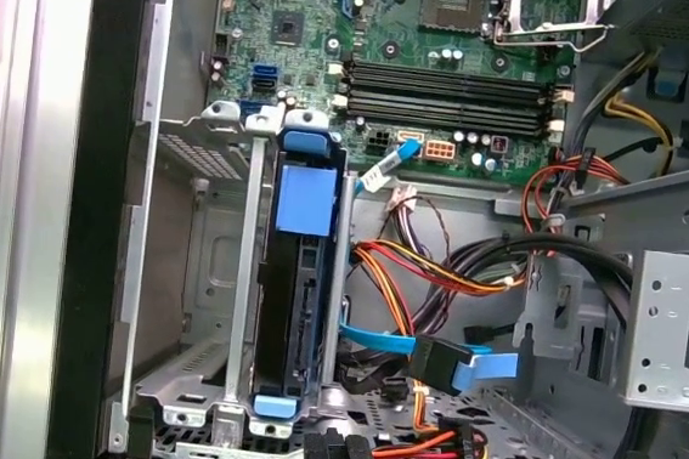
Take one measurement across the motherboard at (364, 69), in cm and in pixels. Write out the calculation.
True span ~ 24.3 cm
Opposite edges: (211, 61), (570, 82)
Span in pixels = sqrt((570 - 211)**2 + (82 - 61)**2) = 360 px
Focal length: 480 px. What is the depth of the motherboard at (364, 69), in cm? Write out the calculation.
Depth = focal length * true span / span in pixels = 480 * 24.3 / 360 = 32.4 cm
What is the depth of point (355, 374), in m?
0.284
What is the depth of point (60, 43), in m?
0.347
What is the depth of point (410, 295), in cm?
33.8
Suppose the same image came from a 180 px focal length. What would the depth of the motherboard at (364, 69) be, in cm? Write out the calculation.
Depth = focal length * true span / span in pixels = 180 * 24.3 / 360 = 12.2 cm
